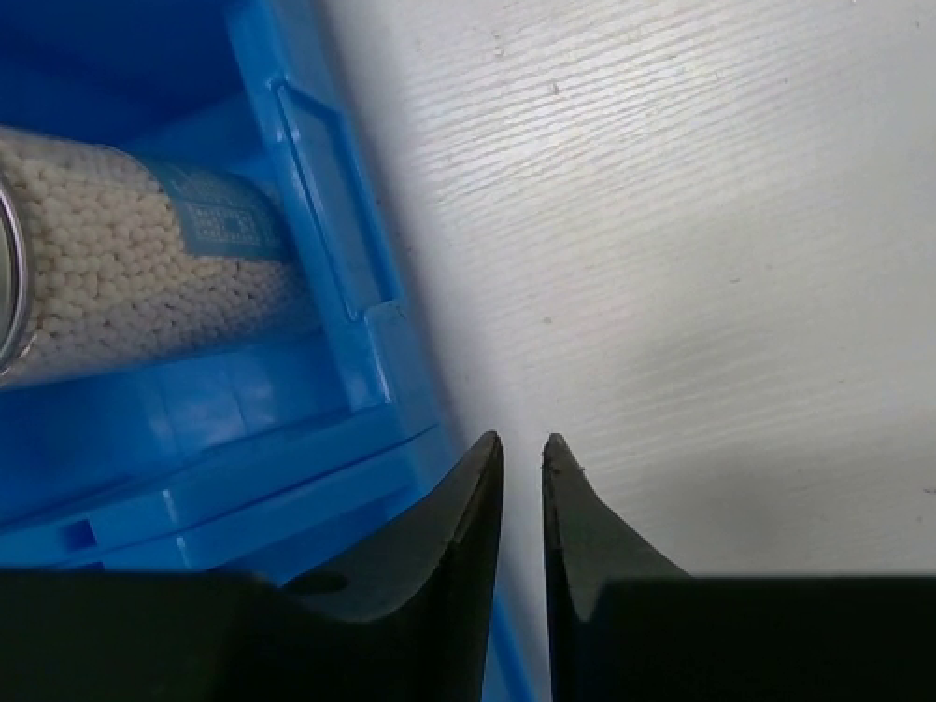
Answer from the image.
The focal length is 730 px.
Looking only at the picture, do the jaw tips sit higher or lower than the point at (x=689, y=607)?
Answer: Higher.
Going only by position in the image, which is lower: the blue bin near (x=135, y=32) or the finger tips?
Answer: The finger tips.
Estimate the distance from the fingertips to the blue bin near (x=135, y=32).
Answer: Approximately 17.7 centimetres.
